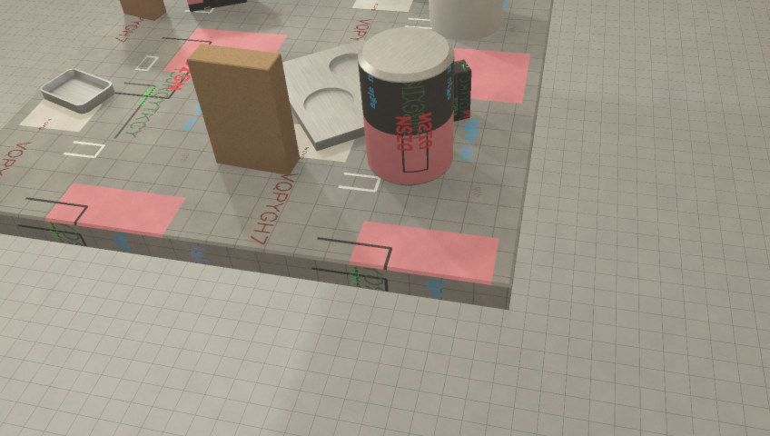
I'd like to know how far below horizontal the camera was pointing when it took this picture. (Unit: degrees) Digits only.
45

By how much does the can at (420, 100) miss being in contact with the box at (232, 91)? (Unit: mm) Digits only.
60

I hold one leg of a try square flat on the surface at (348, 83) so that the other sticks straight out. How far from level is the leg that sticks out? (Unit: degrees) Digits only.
90

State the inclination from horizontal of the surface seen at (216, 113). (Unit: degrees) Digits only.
90

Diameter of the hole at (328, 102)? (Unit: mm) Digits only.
48

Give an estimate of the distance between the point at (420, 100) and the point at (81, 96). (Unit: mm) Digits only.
379

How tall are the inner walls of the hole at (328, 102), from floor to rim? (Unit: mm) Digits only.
3

